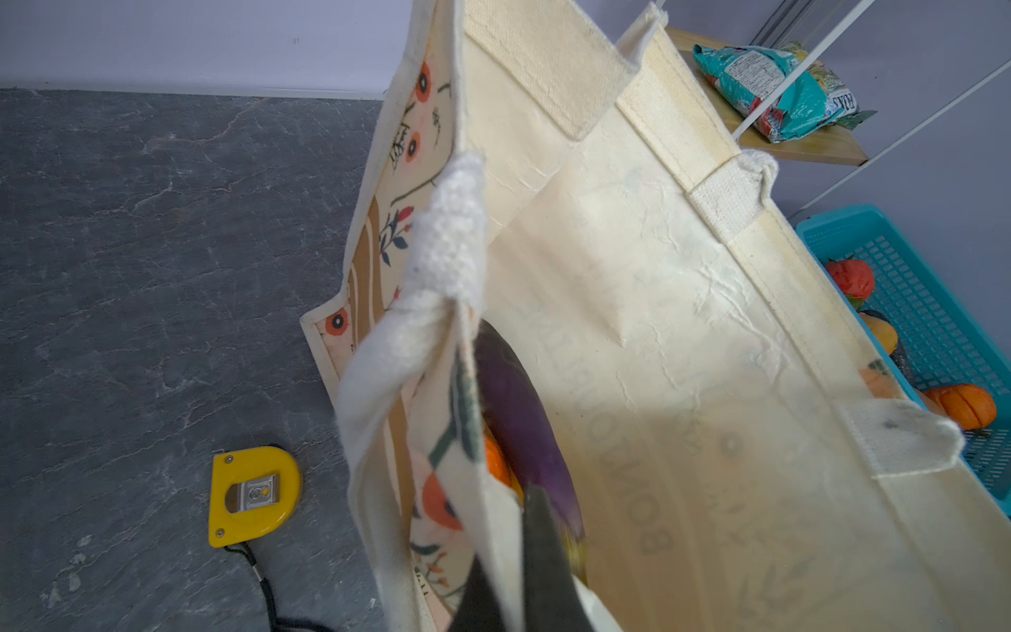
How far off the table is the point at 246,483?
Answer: 0.025 meters
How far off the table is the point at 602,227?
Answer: 0.196 meters
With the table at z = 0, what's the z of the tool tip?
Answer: 0.244 meters
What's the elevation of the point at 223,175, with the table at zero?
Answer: 0.000 meters
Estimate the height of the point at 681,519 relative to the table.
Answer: 0.110 meters
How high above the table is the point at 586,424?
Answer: 0.078 meters
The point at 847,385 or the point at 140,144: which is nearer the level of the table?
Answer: the point at 140,144
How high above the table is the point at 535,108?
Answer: 0.264 meters
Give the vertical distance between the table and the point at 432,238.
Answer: 0.290 meters
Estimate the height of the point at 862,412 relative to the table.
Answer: 0.217 meters
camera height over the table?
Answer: 0.346 meters
